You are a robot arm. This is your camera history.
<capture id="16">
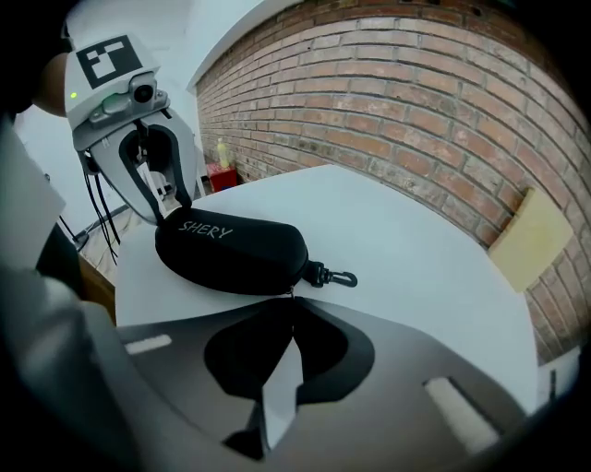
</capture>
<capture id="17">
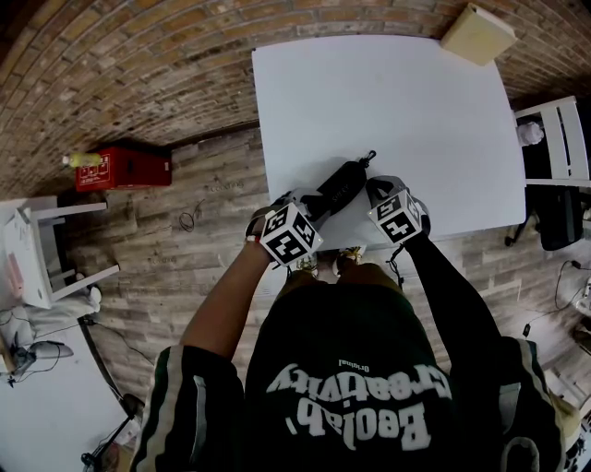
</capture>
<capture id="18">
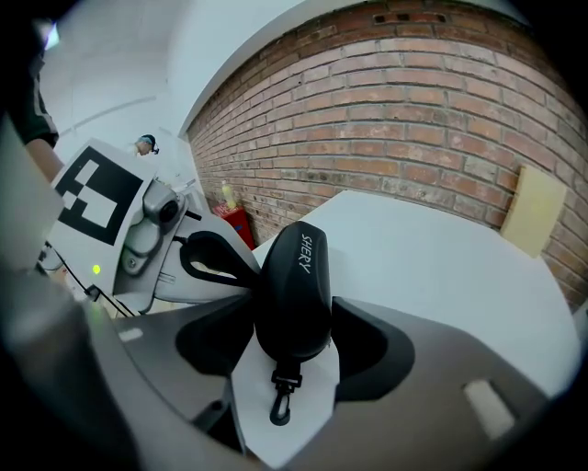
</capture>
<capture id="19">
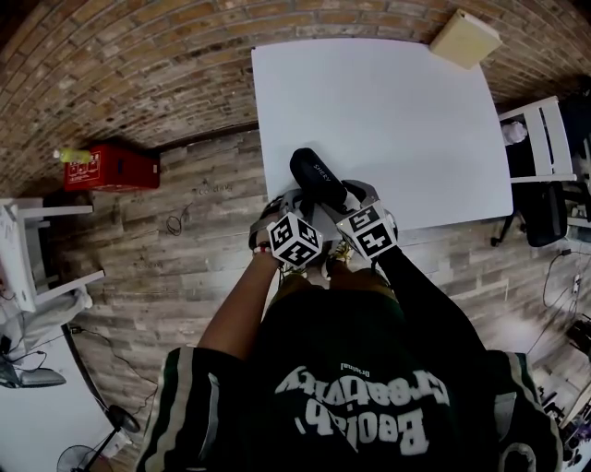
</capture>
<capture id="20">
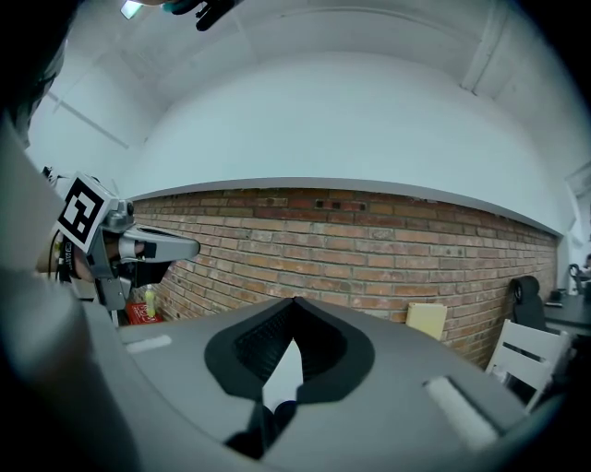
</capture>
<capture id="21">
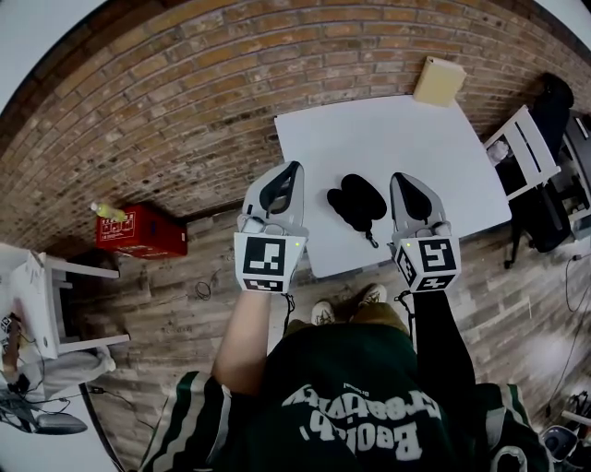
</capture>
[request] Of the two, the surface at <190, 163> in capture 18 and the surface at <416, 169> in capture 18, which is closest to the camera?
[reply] That would be the surface at <416, 169> in capture 18.
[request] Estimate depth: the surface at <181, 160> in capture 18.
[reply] About 60.1 in.
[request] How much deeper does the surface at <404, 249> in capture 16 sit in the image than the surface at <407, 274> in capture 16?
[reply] That's about 1.3 in.
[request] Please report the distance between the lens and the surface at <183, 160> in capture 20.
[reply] That's 28.6 in.
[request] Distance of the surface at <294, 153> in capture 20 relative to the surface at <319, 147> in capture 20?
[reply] Close to 4.3 in.
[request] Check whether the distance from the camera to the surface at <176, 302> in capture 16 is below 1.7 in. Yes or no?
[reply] No.
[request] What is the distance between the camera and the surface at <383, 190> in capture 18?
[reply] 16.6 in or so.
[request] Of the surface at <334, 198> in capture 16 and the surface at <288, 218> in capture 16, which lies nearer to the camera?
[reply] The surface at <288, 218> in capture 16 is in front.
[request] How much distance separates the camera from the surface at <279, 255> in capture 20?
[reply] It's roughly 24.2 in from the lens.
